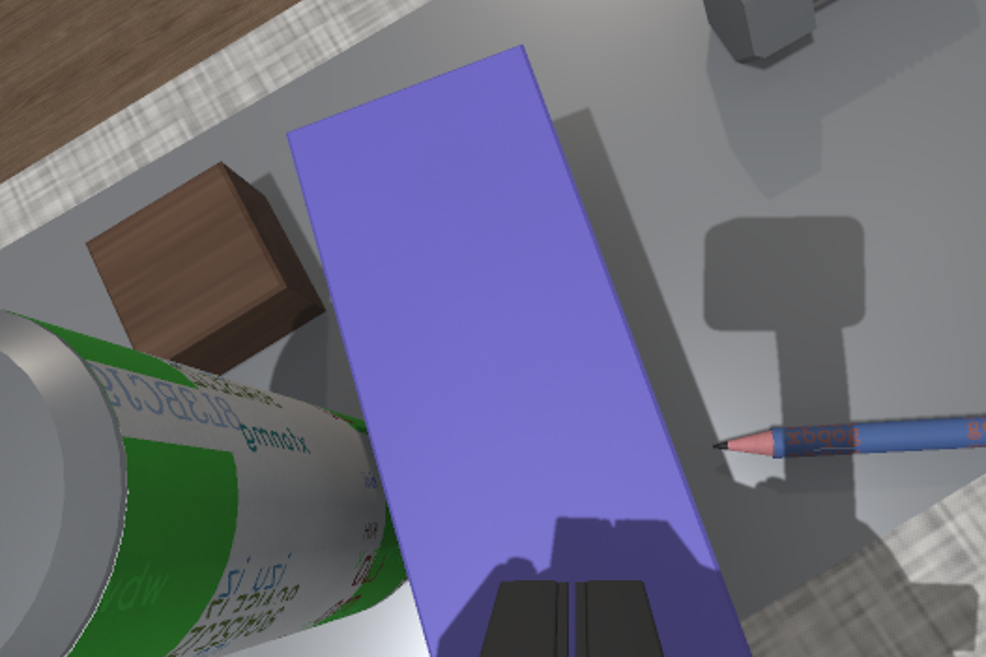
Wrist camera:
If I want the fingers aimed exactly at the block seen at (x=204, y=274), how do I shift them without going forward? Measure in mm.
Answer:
99 millimetres left / 16 millimetres up
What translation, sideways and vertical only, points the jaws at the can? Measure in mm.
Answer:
52 millimetres left / 25 millimetres up
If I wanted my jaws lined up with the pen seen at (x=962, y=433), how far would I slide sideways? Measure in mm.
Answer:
99 millimetres right
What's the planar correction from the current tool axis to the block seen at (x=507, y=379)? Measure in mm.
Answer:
12 millimetres left / 19 millimetres up
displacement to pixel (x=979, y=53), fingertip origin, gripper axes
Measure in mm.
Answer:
120 millimetres right / 69 millimetres up / 158 millimetres forward
